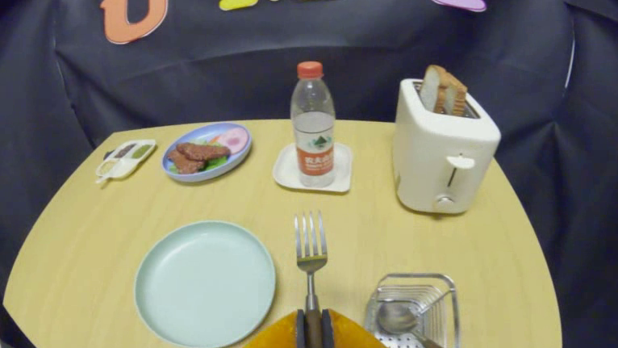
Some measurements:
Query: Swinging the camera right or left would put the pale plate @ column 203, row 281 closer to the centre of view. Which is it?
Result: Left
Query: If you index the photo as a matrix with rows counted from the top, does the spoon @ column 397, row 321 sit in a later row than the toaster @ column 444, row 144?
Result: Yes
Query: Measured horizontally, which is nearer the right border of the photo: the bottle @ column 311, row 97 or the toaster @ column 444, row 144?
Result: The toaster
